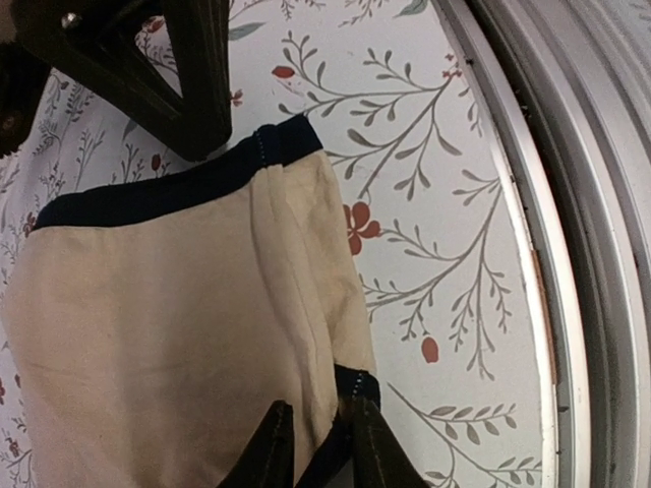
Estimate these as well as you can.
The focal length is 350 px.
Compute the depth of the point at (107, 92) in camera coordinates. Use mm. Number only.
89
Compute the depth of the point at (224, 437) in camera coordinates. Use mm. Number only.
108
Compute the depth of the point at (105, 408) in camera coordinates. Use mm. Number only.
114
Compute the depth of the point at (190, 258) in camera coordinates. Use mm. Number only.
123
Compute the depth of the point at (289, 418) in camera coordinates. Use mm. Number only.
80
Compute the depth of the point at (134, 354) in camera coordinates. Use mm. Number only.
119
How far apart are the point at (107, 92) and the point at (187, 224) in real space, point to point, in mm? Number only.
58
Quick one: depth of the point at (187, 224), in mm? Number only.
126
